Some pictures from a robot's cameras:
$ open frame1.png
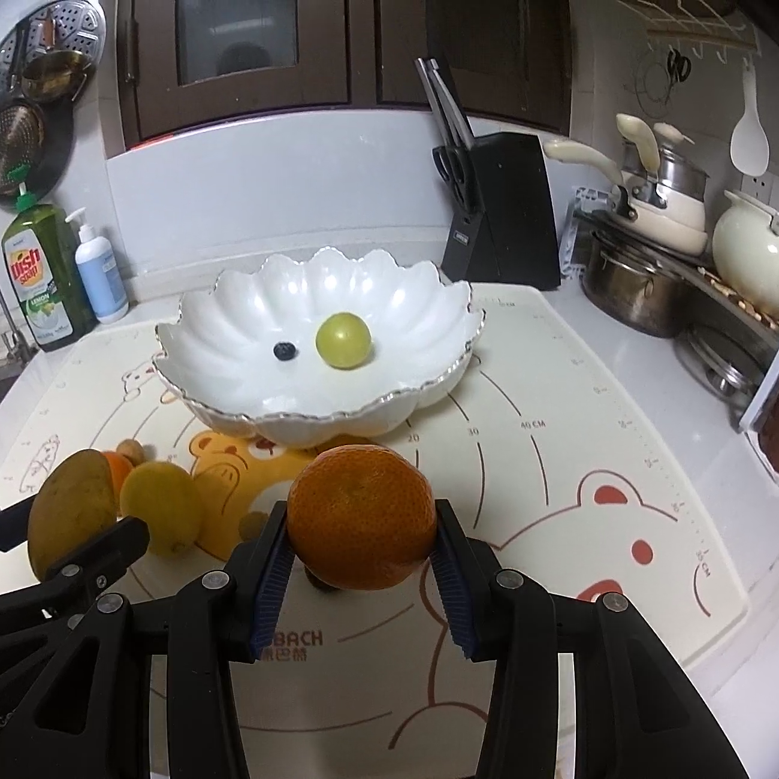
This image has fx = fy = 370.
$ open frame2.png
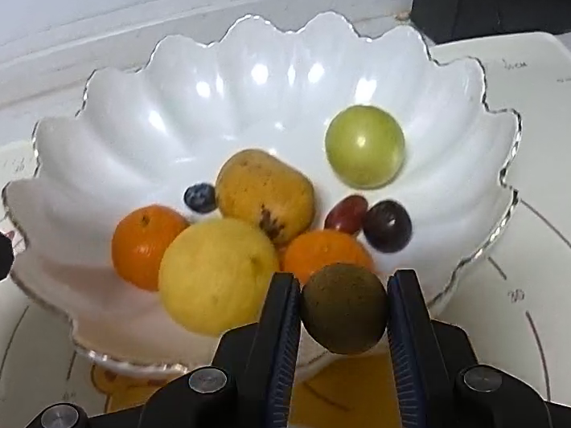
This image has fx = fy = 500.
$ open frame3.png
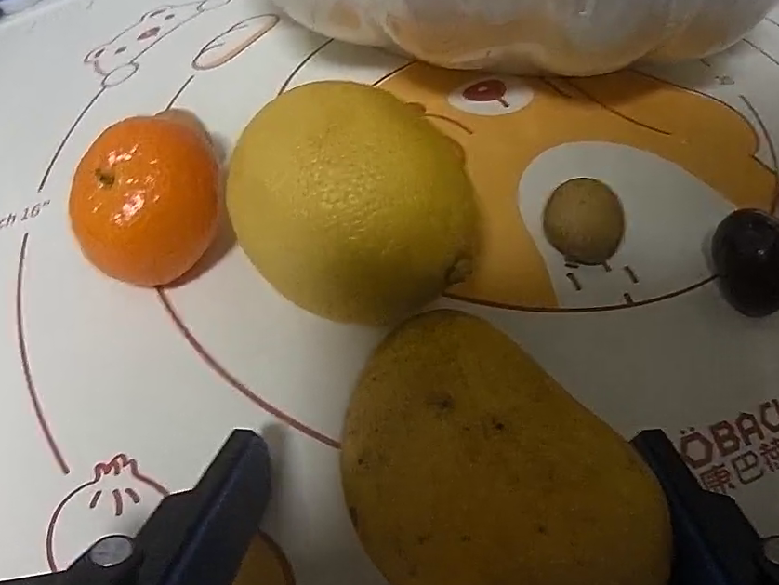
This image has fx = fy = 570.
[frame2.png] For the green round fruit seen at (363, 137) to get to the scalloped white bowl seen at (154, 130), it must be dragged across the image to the left.
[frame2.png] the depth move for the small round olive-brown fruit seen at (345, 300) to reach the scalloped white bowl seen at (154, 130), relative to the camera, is farther
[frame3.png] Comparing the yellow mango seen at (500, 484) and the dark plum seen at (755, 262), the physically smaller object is the dark plum.
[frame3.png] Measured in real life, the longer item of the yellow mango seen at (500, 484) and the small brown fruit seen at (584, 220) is the yellow mango.
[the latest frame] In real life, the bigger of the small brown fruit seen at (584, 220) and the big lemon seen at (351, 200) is the big lemon.
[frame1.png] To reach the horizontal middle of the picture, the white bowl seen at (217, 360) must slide right.
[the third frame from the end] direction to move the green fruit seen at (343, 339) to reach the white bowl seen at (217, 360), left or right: left
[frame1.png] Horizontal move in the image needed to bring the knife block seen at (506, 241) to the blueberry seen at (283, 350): left.
